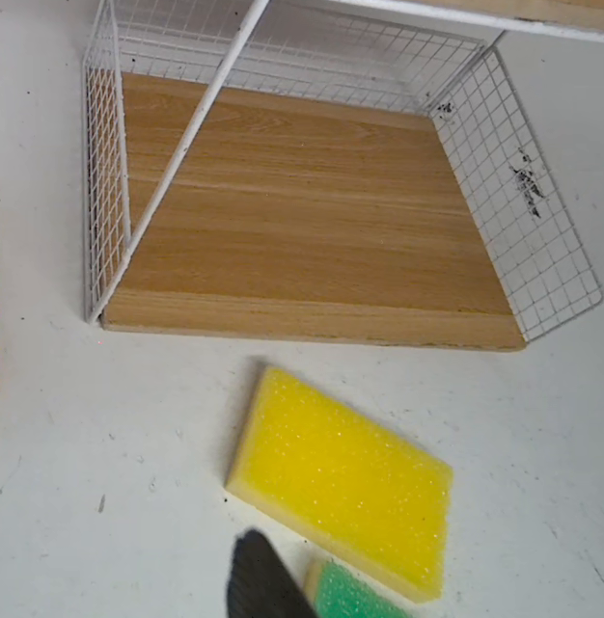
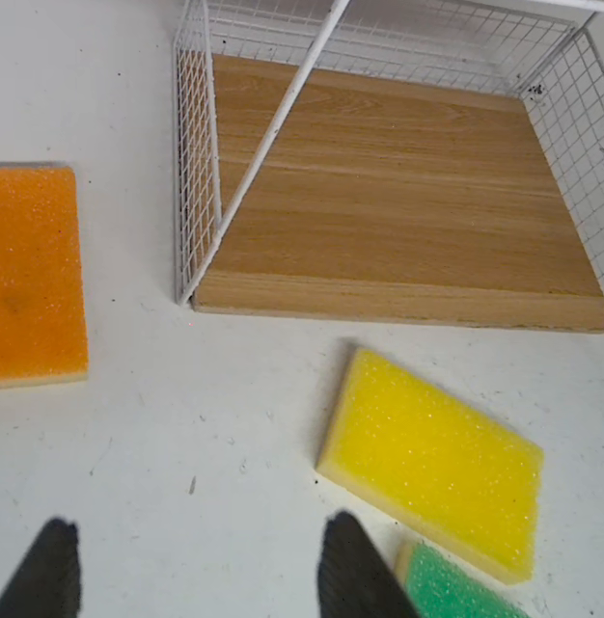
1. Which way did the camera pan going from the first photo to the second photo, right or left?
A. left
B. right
A. left
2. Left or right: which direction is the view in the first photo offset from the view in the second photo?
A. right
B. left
A. right
